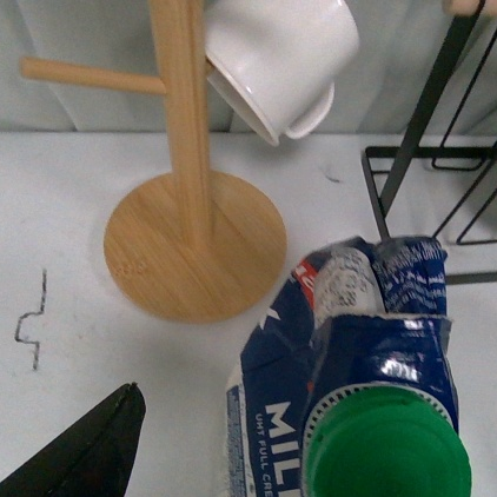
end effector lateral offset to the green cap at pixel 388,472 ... 0.9 centimeters right
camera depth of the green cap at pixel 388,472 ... 8.1 centimeters
